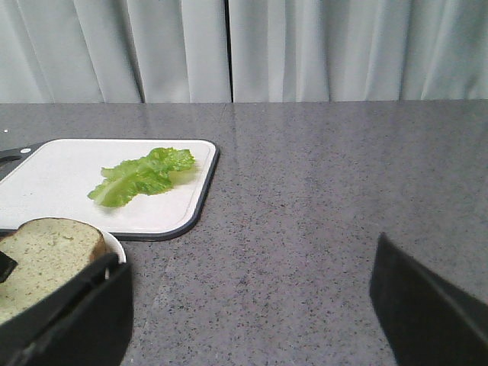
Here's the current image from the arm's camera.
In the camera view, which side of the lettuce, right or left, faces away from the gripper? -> Left.
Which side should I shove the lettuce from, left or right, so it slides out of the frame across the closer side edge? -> Right.
